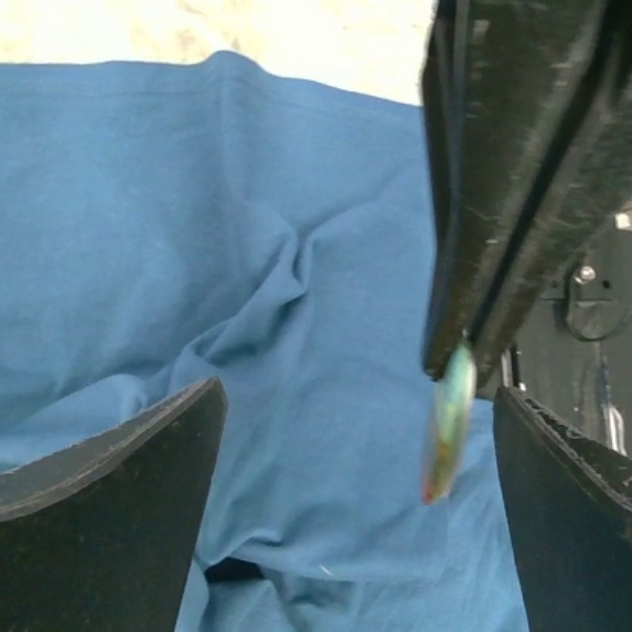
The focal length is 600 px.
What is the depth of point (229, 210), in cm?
33.1
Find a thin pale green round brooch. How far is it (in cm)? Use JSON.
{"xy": [459, 384], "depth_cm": 13.0}
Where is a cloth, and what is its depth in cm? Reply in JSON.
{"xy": [124, 232], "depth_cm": 31.9}
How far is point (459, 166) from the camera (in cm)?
10.2
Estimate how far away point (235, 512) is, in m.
0.255
